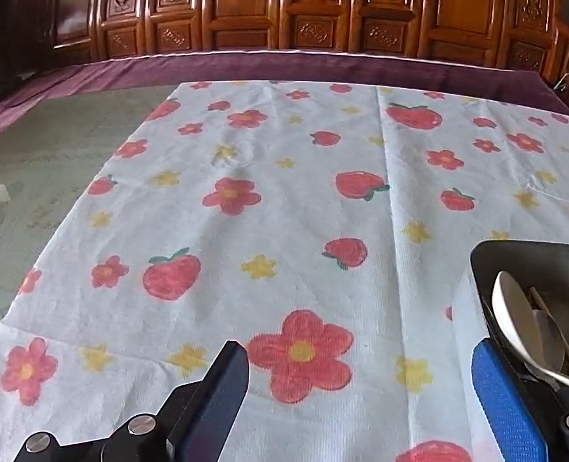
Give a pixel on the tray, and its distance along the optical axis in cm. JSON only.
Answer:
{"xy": [545, 250], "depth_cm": 23.3}

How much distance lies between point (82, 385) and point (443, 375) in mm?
245

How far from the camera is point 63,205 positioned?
0.388m

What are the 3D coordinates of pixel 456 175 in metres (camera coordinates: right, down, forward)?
(0.184, -0.062, 0.391)

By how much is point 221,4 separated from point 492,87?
2.886 ft

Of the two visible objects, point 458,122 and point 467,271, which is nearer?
point 467,271

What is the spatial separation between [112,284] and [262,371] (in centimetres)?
14.9

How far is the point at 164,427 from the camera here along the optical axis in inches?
3.08

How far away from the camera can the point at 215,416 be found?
0.090 metres

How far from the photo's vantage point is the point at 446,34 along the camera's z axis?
103.3 centimetres

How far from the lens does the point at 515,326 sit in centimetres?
17.6

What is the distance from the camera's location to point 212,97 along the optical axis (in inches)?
22.35

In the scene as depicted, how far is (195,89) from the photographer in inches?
23.69

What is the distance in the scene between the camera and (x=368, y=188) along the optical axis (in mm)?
374

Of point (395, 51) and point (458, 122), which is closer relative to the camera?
point (458, 122)

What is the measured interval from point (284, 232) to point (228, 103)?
0.974 ft

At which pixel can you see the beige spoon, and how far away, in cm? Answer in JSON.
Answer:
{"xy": [511, 315], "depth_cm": 18.1}

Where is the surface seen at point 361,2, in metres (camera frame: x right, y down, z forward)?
(0.206, -0.707, 1.040)

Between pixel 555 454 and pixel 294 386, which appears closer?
pixel 555 454
